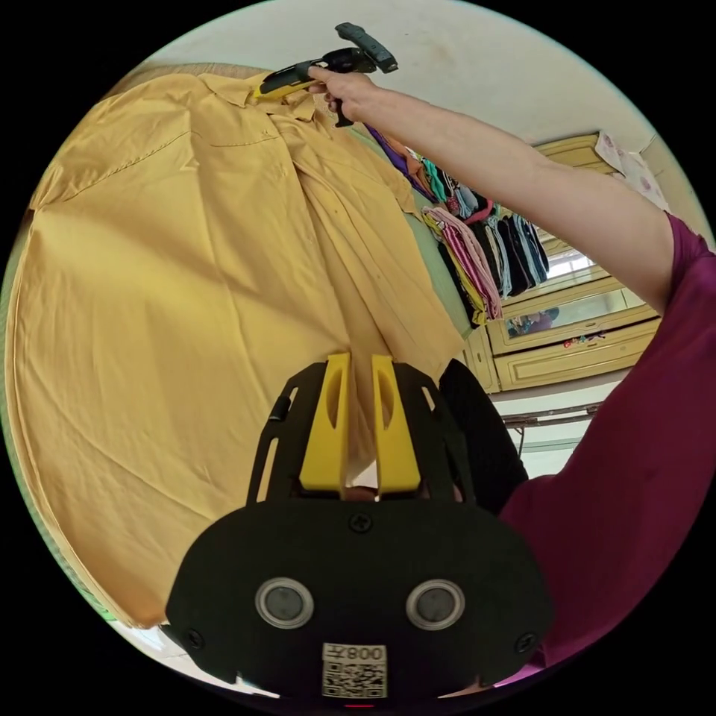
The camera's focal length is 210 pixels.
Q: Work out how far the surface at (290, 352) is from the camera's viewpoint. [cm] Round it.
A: 18
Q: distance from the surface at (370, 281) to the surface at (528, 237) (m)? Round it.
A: 1.33
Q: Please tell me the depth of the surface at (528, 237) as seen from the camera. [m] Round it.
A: 0.88
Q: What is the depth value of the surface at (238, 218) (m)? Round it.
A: 0.16
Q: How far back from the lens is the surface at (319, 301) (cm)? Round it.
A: 21
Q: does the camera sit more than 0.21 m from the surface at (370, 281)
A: yes
